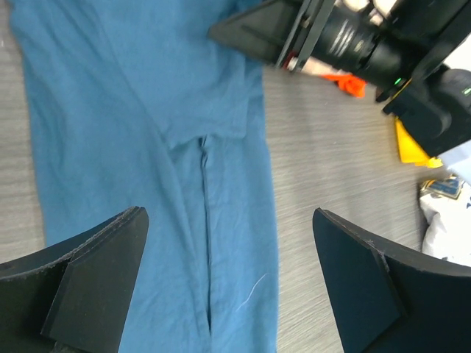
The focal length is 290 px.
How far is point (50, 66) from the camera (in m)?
0.256
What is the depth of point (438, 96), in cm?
25.6
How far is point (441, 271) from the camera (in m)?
0.066
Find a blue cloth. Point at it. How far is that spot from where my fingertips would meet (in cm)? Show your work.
Where the fingertips would meet: pixel (229, 213), depth ≈ 14.9 cm
Blue cloth: pixel (148, 115), depth ≈ 28.8 cm
Forward = object depth − fingertip depth = 28.8 − 14.9 = 13.9 cm
Right of the fingertips ≈ -8.4 cm
Down from the fingertips ≈ -8.0 cm
Distance = √(forward² + right² + down²) = √(13.9² + (-8.4)² + (-8.0)²) = 18.1 cm
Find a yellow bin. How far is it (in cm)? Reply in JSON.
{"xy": [411, 152], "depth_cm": 53.6}
